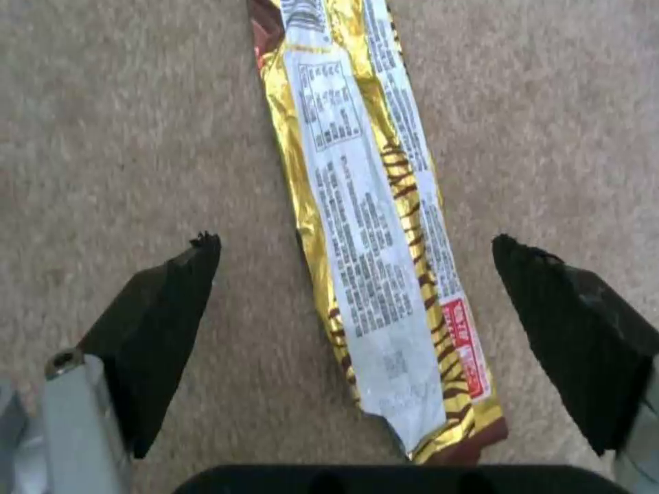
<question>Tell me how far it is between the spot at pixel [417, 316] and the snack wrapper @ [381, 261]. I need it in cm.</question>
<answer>Around 2.4 cm.</answer>
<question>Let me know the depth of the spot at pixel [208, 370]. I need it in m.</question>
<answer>Around 0.129 m.</answer>
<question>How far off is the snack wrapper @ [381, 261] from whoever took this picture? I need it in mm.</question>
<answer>Around 147 mm.</answer>
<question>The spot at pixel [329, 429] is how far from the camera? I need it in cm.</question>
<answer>Around 13.7 cm.</answer>
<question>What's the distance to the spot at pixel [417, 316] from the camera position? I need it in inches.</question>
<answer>Around 5.8 in.</answer>
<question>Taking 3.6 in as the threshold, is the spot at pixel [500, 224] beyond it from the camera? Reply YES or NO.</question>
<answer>YES.</answer>
